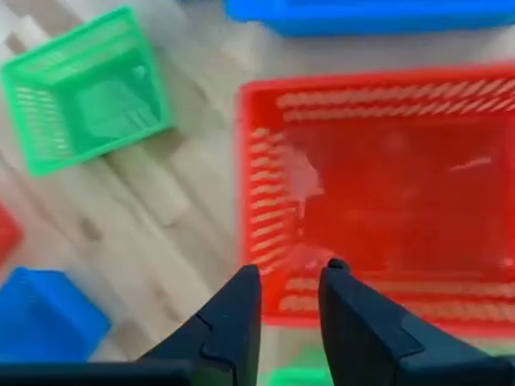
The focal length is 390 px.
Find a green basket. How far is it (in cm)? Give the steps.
Location: (82, 85)
Endpoints: (12, 117), (156, 65)
Apparent size = √((156 − 12)² + (117 − 65)²) = 153 px
True size ≈ 14.8 cm
Depth = focal length × true size / apparent size = 390 × 14.8 / 153 = 37.7 cm
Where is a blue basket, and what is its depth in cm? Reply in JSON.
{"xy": [42, 325], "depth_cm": 45.0}
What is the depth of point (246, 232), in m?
0.18
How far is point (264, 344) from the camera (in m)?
0.40
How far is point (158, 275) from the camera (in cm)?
41.8
